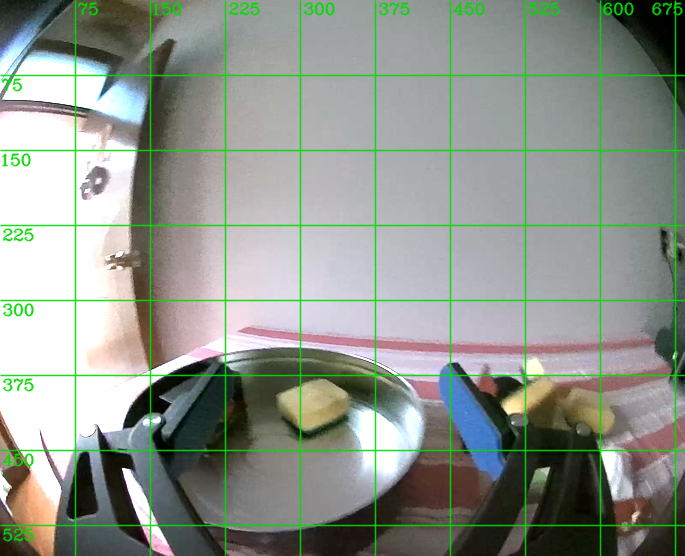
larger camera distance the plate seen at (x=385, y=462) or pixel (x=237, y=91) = pixel (x=237, y=91)
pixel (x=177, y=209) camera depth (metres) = 0.713
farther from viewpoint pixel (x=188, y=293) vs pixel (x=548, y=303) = pixel (x=188, y=293)
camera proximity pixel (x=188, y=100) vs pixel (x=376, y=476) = pixel (x=376, y=476)
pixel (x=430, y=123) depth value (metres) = 0.461
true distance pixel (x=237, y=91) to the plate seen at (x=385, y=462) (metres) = 0.934
